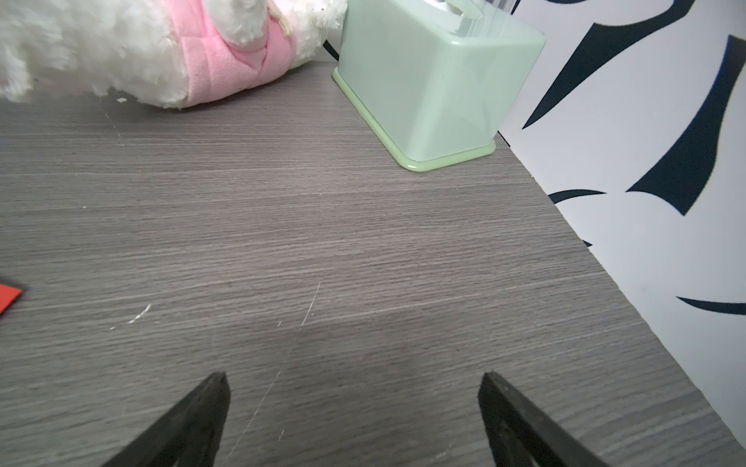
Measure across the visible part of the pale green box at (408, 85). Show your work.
True span ≈ 18.7 cm
Endpoints: (340, 85), (521, 85)
Span in the image = 521 - 340 = 181 px
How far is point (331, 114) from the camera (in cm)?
27.7
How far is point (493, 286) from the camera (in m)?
0.188
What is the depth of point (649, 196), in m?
0.238
